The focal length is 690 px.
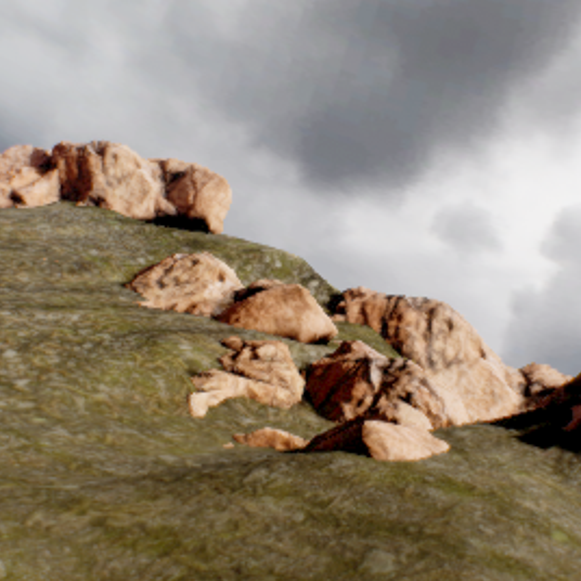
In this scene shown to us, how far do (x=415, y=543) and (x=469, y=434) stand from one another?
1007 cm

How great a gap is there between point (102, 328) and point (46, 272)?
2250cm

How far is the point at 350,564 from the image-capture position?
13524 millimetres

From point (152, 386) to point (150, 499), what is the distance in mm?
20063

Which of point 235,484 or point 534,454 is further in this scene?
point 534,454

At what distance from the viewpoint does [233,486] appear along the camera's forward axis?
1791 cm

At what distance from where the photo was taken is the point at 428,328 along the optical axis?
75.4m

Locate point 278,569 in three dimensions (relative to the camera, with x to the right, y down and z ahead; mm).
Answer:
(-184, 5399, 13561)

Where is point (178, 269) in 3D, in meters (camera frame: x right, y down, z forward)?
(-10.54, -1.91, 67.75)

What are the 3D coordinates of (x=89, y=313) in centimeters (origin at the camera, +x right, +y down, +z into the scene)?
(-1393, 165, 4988)

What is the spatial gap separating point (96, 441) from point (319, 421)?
56.4 feet

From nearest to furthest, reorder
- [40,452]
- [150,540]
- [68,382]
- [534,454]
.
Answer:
[150,540] < [534,454] < [40,452] < [68,382]

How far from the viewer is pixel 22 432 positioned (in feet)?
84.1

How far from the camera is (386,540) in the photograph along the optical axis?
572 inches

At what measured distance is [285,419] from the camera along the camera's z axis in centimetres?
4029

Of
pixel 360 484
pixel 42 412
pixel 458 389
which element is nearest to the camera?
pixel 360 484

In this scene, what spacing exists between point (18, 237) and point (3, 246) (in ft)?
19.2

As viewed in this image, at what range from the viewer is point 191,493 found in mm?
17504

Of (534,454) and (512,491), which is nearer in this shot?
(512,491)

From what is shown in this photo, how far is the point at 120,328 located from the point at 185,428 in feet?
48.5

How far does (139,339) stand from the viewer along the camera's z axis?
43.7 metres

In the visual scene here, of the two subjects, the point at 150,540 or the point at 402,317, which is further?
the point at 402,317

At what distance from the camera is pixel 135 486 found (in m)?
18.6
